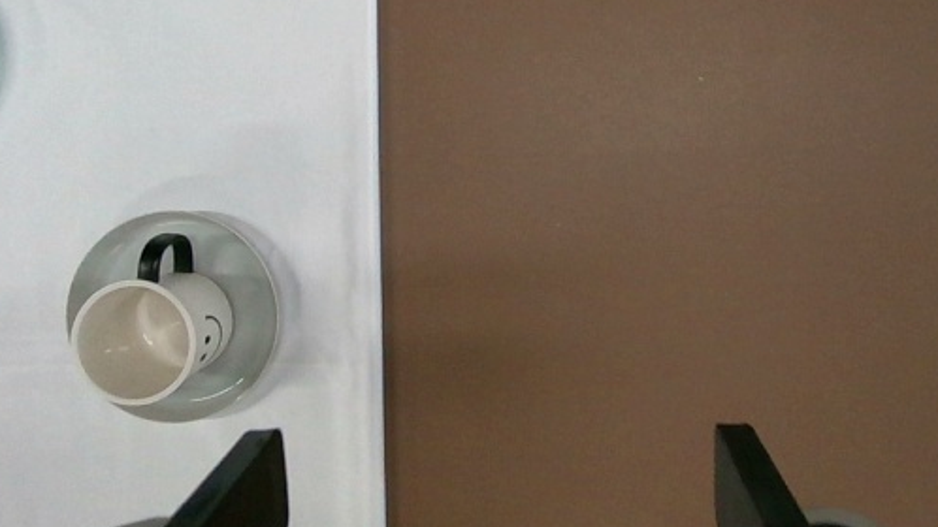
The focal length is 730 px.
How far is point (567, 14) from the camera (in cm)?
64.2
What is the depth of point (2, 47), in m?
0.64
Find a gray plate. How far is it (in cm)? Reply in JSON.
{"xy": [225, 256], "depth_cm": 63.8}
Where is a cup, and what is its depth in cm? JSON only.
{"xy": [153, 330], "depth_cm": 63.7}
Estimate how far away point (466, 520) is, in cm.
64.3
